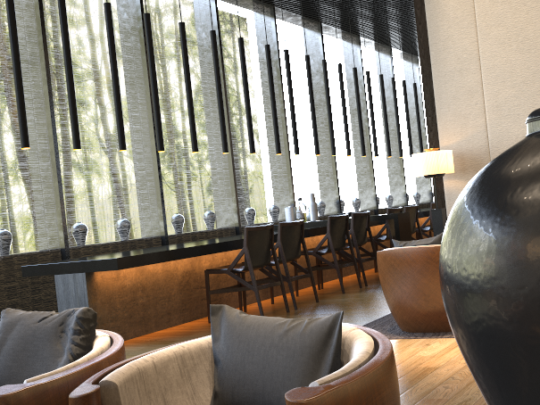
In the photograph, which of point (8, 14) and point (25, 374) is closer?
point (25, 374)

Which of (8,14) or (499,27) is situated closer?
(8,14)

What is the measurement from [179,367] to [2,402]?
444 millimetres

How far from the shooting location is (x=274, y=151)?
1176 centimetres

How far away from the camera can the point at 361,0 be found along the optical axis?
1176 centimetres

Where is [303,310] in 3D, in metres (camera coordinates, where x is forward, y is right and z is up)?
(7.20, 0.30, -0.99)

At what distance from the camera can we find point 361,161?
1393 cm

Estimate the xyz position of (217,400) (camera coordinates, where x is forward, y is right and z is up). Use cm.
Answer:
(210, -14, -52)

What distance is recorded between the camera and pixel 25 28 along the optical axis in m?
7.73

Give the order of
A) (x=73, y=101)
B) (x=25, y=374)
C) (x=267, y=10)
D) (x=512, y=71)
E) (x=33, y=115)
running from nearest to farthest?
(x=25, y=374)
(x=73, y=101)
(x=512, y=71)
(x=33, y=115)
(x=267, y=10)

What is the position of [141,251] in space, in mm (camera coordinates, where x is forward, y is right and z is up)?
(7229, -1146, -438)

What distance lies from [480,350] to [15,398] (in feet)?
5.18

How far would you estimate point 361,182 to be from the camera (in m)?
14.3

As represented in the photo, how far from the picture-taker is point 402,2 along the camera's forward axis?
475 inches

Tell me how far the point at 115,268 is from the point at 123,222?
2.50 metres

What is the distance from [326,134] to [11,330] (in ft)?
34.9

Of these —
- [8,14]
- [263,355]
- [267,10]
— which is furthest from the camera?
[267,10]

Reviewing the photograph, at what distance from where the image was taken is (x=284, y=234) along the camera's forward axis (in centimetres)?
744

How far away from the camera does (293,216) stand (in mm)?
9861

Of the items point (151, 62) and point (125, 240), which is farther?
point (125, 240)

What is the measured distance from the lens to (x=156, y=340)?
6.43 m

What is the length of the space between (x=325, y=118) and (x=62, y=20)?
7.03m

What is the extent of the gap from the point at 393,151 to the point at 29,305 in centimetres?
928
